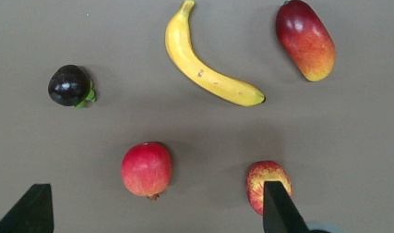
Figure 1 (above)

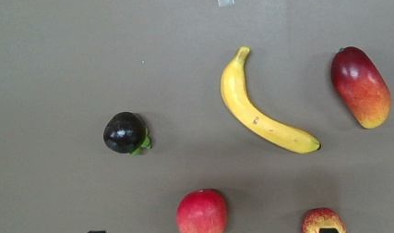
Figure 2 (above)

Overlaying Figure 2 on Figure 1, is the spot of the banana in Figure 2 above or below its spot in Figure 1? below
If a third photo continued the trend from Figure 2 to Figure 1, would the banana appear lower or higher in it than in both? higher
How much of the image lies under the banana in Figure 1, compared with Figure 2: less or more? more
